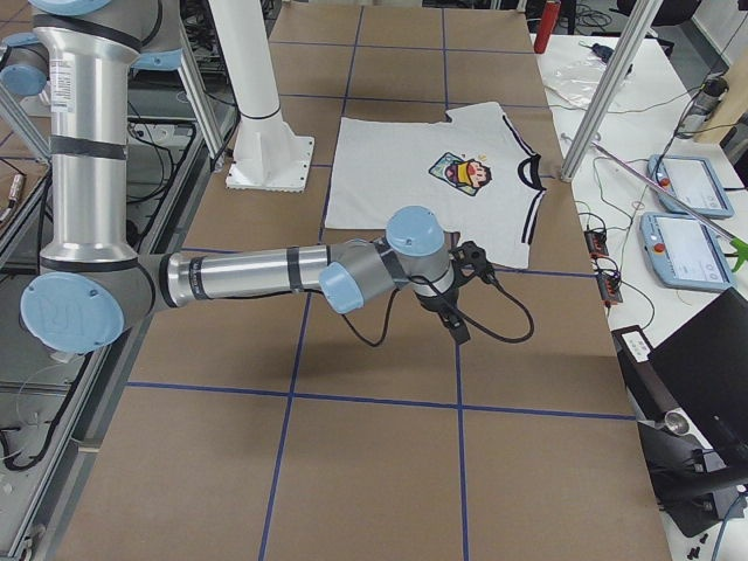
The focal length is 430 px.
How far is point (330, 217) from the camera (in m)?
1.338
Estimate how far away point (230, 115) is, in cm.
133.8
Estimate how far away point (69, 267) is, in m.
0.556
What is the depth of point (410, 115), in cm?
165.5
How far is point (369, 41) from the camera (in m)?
1.973
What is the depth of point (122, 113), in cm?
57.4
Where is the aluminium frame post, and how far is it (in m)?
(639, 20), 1.016 m
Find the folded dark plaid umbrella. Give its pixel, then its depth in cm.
(597, 49), 207.7 cm
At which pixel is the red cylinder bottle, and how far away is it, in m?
(549, 18), 1.970 m
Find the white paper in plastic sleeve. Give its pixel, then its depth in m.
(577, 76), 1.975 m
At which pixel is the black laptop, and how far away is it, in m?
(693, 382), 0.903 m
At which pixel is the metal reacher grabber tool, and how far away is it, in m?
(669, 194), 1.485 m
